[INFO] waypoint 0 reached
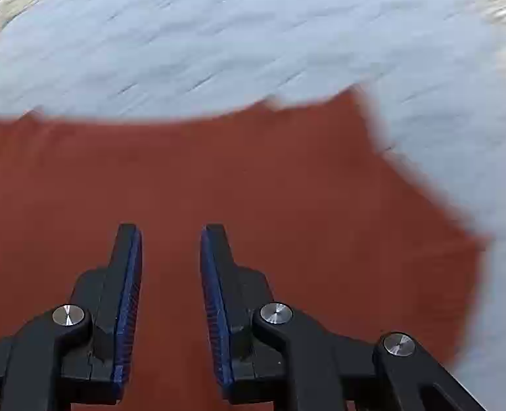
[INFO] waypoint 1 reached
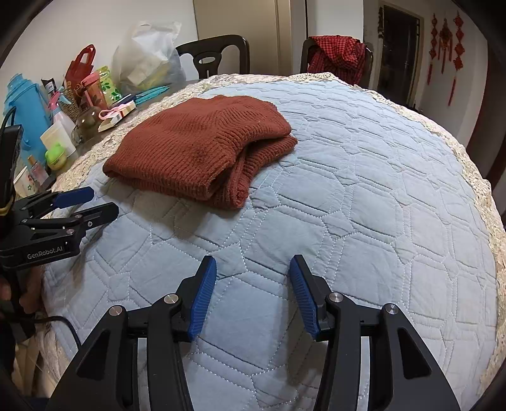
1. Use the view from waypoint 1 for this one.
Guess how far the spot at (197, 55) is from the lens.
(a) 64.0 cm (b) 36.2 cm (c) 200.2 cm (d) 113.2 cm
(a) 64.0 cm
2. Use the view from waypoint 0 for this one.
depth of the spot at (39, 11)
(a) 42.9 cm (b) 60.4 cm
(a) 42.9 cm
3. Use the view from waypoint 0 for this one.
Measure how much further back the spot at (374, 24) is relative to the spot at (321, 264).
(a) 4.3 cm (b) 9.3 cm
(b) 9.3 cm
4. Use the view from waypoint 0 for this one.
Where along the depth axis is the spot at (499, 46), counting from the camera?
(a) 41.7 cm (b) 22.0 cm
(b) 22.0 cm
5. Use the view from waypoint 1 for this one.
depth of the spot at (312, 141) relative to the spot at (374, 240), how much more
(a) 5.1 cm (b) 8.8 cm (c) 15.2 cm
(b) 8.8 cm
